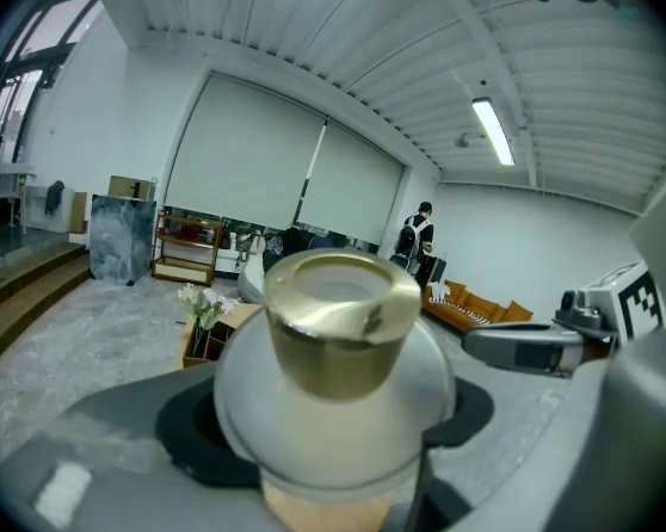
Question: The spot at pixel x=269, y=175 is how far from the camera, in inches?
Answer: 81.1

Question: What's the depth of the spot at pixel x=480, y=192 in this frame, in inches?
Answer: 103.1

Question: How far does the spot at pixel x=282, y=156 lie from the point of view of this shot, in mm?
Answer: 2053

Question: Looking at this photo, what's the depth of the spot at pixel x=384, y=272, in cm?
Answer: 7.4

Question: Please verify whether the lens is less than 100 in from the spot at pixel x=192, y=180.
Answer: Yep.

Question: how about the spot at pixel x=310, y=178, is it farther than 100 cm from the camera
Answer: Yep.

